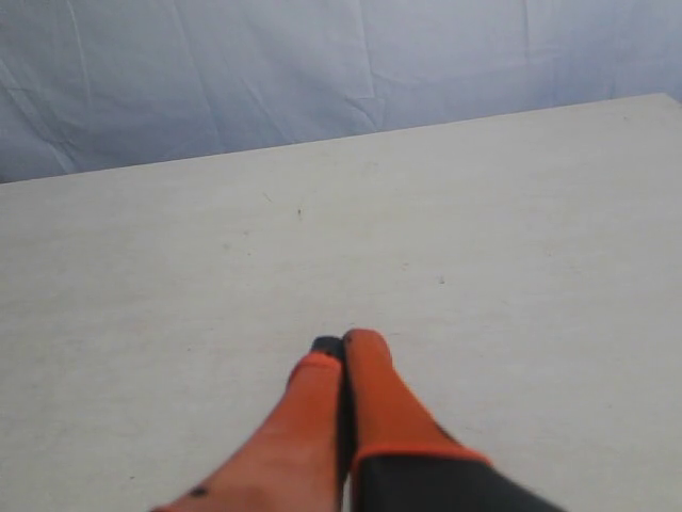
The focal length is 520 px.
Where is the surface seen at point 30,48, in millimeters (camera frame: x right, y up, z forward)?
(-417, 249, 714)

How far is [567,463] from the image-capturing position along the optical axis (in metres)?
0.28

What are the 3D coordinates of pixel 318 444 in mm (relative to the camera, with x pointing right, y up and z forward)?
(-3, -30, 74)

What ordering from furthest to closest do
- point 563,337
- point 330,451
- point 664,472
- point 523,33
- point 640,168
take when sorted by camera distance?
point 523,33 → point 640,168 → point 563,337 → point 664,472 → point 330,451

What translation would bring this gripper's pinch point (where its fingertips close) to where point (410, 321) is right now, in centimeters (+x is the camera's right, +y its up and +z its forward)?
(4.9, -3.0, 25.7)

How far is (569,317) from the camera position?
35.6 centimetres

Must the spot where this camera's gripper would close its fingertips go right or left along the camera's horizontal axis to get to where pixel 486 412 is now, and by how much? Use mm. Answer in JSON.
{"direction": "right", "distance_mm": 84}

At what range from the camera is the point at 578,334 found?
1.127 feet

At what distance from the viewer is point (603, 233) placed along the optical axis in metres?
0.42

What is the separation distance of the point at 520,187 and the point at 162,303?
1.117ft

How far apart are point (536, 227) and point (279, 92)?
0.41 metres

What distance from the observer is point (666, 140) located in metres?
0.53

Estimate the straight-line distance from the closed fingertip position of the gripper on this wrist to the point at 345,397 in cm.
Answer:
2.6

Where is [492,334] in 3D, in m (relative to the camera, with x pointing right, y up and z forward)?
(0.103, -0.068, 0.355)

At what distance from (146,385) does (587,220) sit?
1.207 ft

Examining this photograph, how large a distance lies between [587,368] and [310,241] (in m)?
0.25

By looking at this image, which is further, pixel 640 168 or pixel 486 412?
pixel 640 168

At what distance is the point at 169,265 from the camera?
486 millimetres

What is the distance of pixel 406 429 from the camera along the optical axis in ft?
0.25

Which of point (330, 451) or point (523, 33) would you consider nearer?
point (330, 451)

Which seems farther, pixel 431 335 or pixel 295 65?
pixel 295 65

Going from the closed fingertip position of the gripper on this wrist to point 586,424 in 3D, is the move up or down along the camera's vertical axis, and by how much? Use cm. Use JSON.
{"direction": "down", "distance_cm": 7.1}

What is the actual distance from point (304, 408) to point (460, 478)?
0.03 m

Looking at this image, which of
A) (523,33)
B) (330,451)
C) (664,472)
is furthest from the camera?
(523,33)

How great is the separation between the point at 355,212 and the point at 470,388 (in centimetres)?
22.9

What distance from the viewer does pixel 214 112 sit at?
2.439 ft

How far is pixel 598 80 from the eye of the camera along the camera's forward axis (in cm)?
68.1
